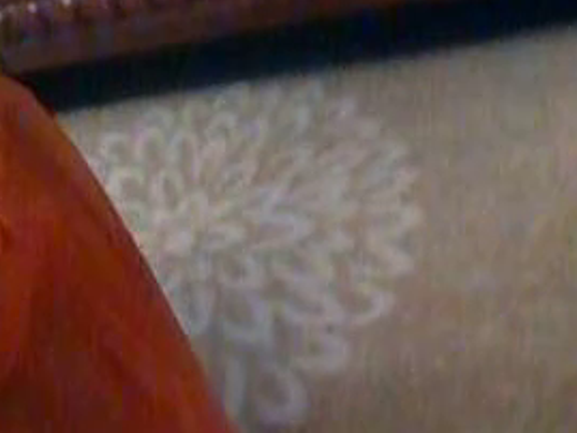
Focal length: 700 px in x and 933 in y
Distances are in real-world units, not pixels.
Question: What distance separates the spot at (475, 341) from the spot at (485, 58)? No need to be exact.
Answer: 32 centimeters

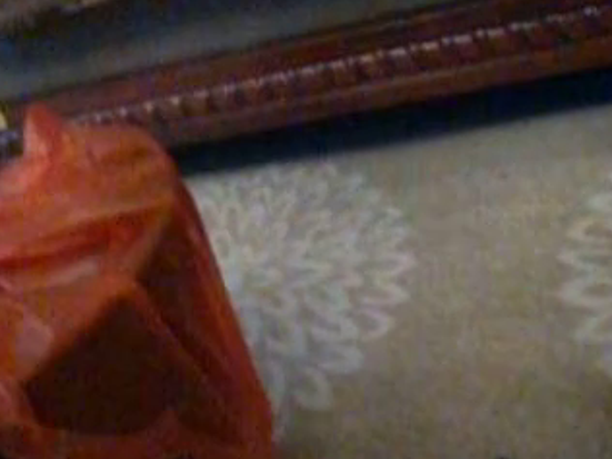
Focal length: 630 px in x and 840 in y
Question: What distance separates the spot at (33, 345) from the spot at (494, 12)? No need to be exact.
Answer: 64 centimeters

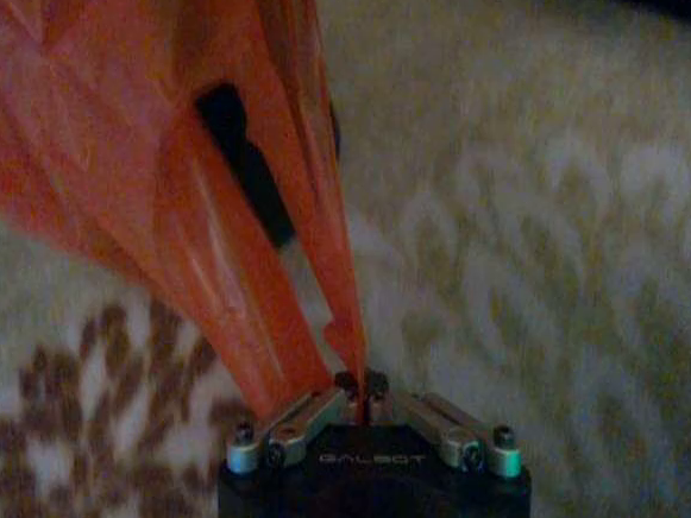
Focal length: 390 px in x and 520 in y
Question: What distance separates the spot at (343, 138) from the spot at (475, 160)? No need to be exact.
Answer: 12 centimeters

